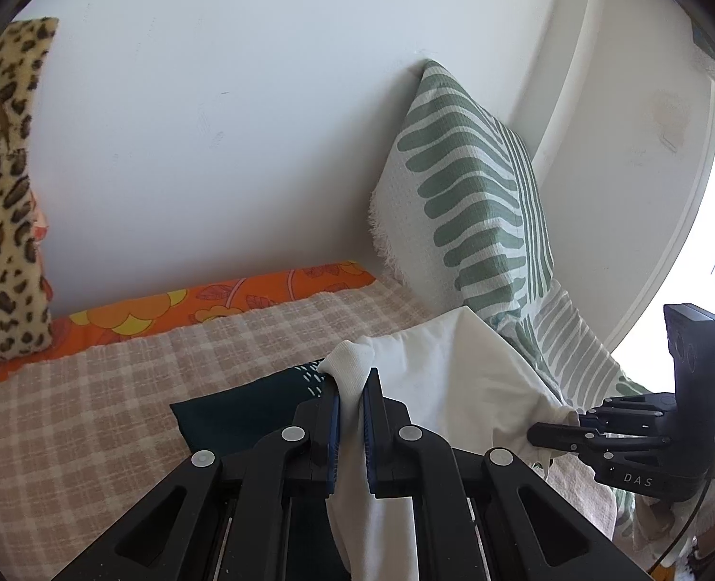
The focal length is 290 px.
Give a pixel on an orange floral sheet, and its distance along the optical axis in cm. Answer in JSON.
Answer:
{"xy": [204, 304], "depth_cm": 31.9}

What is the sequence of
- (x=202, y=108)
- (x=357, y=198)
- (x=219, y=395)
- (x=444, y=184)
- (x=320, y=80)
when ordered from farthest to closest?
(x=357, y=198)
(x=444, y=184)
(x=320, y=80)
(x=202, y=108)
(x=219, y=395)

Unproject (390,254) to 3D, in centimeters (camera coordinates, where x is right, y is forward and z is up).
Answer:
(5.6, 49.6, 6.1)

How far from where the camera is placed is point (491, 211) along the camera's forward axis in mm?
430

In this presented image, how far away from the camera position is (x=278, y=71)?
297 mm

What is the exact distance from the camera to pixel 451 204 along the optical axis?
459 millimetres

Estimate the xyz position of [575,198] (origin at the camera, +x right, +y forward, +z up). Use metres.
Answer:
(0.829, 0.851, 0.355)

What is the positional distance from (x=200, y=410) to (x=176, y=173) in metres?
0.289

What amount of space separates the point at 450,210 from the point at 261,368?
0.379 metres

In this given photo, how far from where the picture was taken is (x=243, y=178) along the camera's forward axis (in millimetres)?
364

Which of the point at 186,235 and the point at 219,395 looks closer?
the point at 219,395

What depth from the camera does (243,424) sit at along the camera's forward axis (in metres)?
0.157

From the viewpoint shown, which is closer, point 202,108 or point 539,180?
point 202,108

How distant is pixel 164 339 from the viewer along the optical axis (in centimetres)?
24.7

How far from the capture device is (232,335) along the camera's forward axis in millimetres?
289

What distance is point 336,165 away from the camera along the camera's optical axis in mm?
458

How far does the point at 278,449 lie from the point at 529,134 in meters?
1.006

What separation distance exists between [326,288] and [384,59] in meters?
0.396
